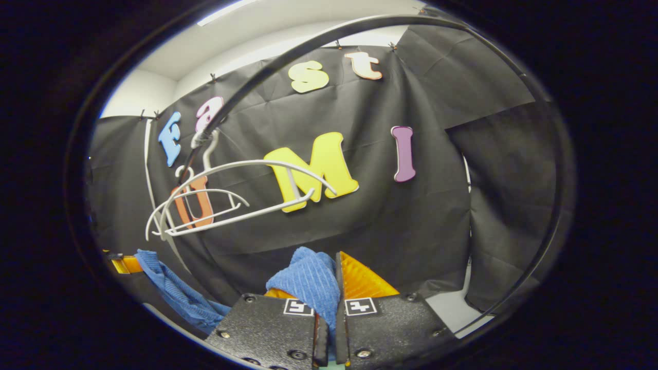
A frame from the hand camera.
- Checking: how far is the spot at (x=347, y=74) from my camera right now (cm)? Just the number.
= 68
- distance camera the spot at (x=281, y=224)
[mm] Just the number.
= 743
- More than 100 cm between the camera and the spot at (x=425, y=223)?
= Nope.
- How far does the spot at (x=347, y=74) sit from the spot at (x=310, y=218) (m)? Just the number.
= 0.88
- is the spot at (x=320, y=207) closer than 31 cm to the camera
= Nope.
